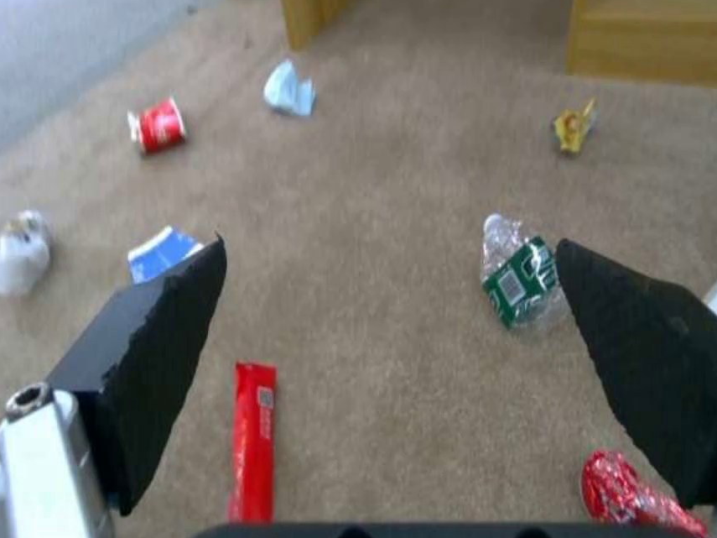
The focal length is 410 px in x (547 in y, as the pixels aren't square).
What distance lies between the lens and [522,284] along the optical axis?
1.566 feet

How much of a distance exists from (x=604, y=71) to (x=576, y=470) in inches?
24.50

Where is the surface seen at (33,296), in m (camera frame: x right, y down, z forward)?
(-0.550, 0.035, 0.676)

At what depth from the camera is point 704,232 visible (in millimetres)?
525

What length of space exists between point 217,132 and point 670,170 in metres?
0.850

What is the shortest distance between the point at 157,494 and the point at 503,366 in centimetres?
40.7

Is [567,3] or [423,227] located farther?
[567,3]

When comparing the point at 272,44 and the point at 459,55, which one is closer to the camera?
the point at 459,55

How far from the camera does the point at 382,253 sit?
603mm

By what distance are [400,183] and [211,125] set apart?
1.610 feet

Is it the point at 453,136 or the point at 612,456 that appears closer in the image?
the point at 612,456

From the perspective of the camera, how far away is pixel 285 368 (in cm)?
51.7

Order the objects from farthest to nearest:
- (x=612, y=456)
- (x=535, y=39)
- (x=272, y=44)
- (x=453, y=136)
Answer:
1. (x=272, y=44)
2. (x=535, y=39)
3. (x=453, y=136)
4. (x=612, y=456)

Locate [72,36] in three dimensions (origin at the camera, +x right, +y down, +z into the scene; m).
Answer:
(-1.093, -0.667, 1.510)

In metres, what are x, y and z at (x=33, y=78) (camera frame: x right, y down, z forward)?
(-1.077, -0.474, 1.311)

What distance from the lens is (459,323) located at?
0.510 metres

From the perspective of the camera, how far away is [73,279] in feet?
2.247

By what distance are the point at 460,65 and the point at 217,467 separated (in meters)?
0.776

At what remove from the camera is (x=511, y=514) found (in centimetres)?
38.3

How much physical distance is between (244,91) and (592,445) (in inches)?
36.02

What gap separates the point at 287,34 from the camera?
1.160m

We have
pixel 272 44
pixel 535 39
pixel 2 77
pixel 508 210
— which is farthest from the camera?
pixel 2 77

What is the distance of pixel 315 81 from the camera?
96.2cm
